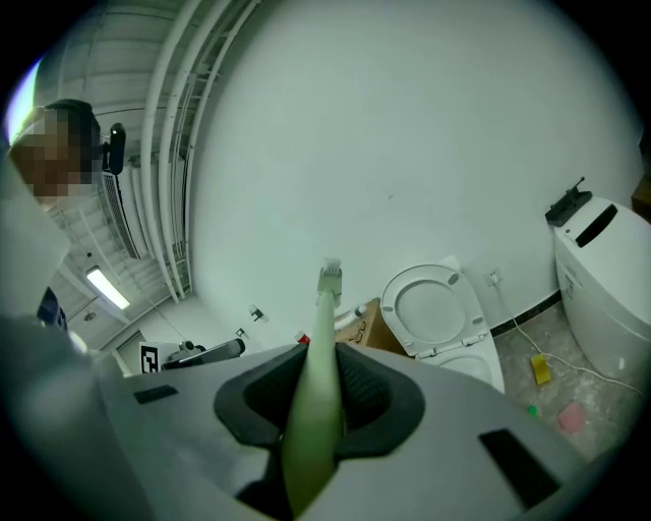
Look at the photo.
From this vantage point, how far off is the handle near column 313, row 392? -> The camera sees the handle near column 313, row 392 at a depth of 7.5 centimeters.
Which is closer: point column 259, row 325, the toilet near column 439, row 304? -> Depth-wise, of point column 259, row 325 and the toilet near column 439, row 304, the nearer is the toilet near column 439, row 304.
What's the depth of point column 339, row 226 in this frame? -> From the lens, point column 339, row 226 is about 78.1 centimeters away.
